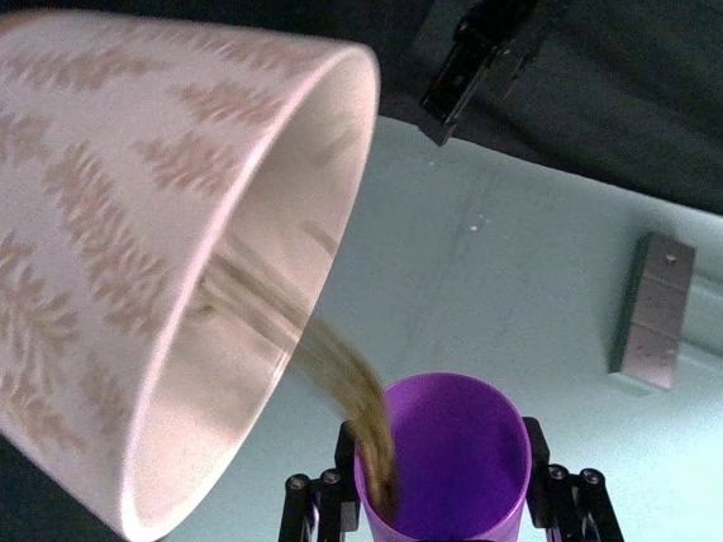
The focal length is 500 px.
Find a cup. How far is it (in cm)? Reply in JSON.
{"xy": [158, 139], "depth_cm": 8.5}
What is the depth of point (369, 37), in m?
0.41
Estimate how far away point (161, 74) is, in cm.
9.3
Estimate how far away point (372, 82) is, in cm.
14.7
